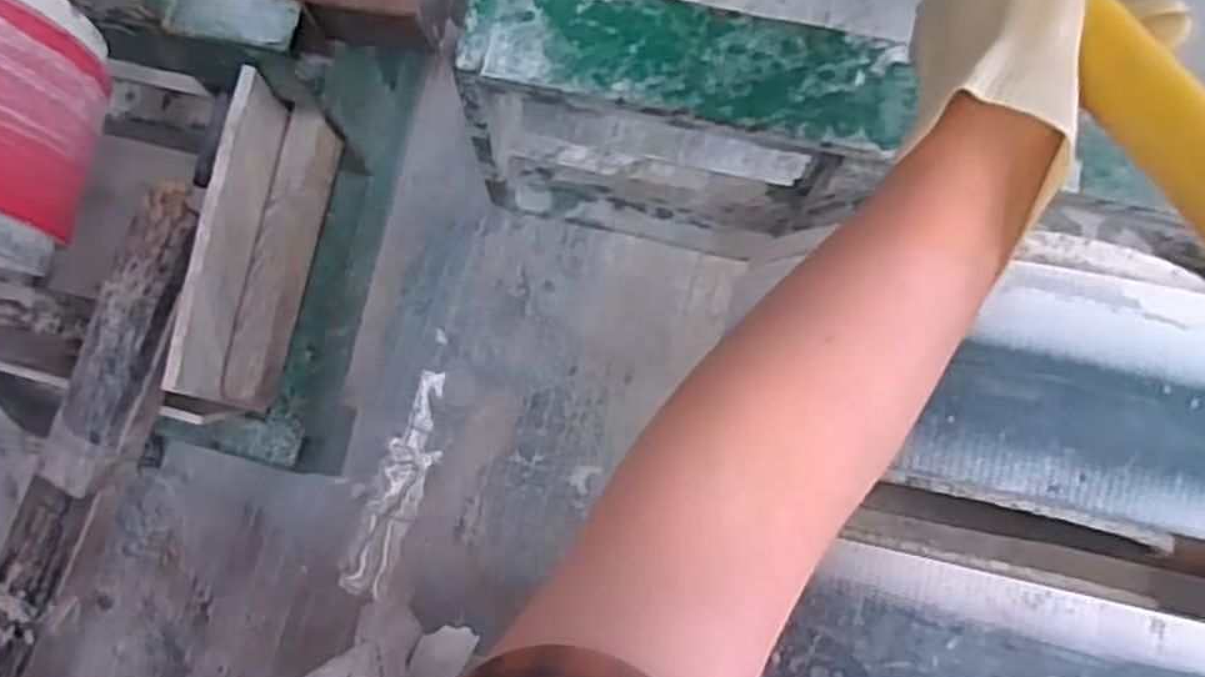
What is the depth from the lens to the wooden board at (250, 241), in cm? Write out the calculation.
Edges: (294, 104), (209, 415)
Actual size across the view ≈ 32.4 cm
Apparent size = √((294 - 209)² + (415 - 104)²) = 322 px
Focal length ≈ 870 px
Depth = focal length · actual size / apparent size = 870 · 32.4 / 322 = 87.5 cm
